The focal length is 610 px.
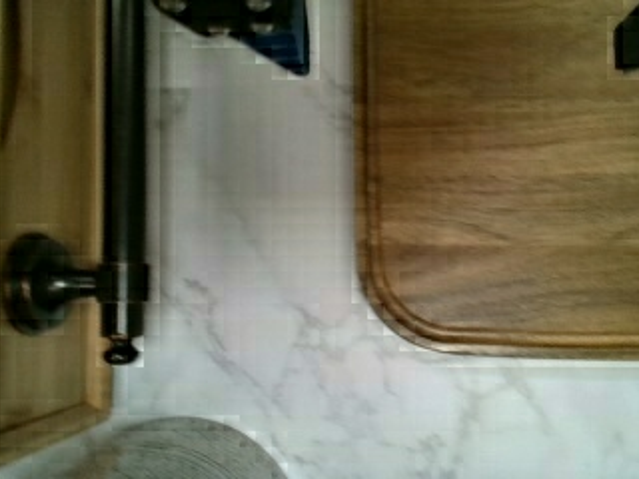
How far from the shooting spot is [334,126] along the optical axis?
393 millimetres

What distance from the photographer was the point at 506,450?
0.367 metres

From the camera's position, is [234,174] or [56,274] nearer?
[56,274]

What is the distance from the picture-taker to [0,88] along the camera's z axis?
0.951ft

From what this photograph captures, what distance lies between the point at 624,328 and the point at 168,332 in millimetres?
275

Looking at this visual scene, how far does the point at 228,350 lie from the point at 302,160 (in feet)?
0.424

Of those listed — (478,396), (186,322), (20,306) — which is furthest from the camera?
(186,322)

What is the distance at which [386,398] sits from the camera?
0.377 metres

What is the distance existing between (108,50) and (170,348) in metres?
0.183

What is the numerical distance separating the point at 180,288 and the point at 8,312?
0.391 ft

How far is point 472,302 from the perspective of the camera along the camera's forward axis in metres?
0.363

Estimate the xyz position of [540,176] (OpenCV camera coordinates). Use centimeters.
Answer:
(13.1, -3.7, 36.3)

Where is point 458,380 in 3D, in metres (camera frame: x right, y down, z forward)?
(0.084, 0.085, 0.373)

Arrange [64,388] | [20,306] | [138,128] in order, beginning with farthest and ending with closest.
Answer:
[64,388] → [138,128] → [20,306]

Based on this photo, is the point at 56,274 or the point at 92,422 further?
the point at 92,422

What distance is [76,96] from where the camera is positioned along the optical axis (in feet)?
1.201

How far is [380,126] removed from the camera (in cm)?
37.9

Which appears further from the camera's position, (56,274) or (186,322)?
(186,322)

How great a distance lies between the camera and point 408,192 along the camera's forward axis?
37.3 centimetres

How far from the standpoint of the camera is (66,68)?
0.358 m

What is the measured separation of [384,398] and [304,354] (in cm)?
5.6

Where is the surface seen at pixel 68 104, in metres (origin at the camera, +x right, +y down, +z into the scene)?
(-0.143, -0.077, 0.355)
